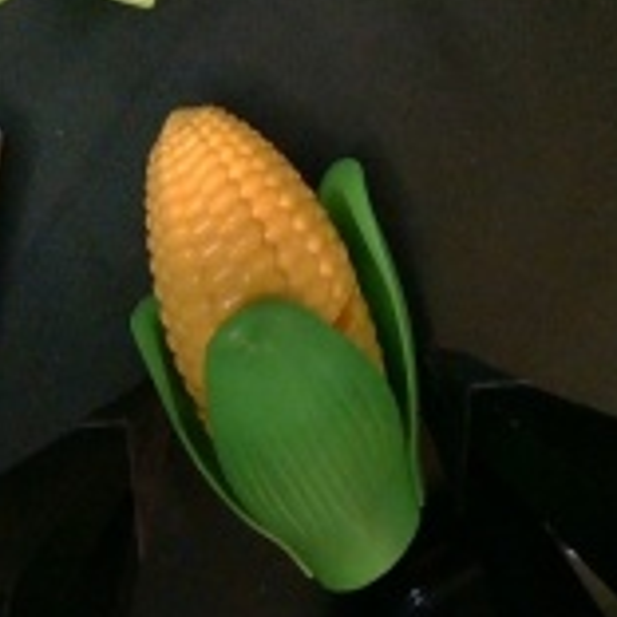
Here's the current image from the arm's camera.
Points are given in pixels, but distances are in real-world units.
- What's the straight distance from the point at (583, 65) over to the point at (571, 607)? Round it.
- about 8cm
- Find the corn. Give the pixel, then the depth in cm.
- (270, 334), 10cm
